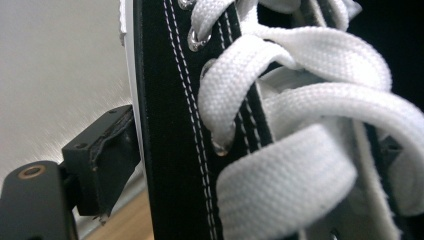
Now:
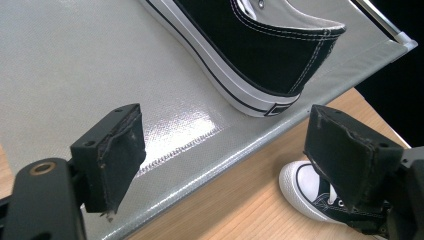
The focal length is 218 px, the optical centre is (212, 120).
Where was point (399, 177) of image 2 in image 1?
on the gripper
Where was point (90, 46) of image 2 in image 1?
out of view
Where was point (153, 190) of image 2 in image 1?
out of view
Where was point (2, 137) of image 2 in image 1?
out of view
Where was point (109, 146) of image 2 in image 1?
on the gripper
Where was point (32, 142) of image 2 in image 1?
out of view
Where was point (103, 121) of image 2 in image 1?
on the gripper
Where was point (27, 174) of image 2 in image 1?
on the gripper
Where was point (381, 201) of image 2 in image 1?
on the gripper
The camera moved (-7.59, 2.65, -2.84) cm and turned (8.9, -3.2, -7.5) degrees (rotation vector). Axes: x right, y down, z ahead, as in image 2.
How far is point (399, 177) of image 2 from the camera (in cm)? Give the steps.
Same point in image 1: it moves with the camera, so can't triangulate
Estimated depth ≈ 6.8 cm
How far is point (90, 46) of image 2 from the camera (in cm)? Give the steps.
Same point in image 1: out of view, so can't triangulate
Estimated depth ≈ 16.9 cm
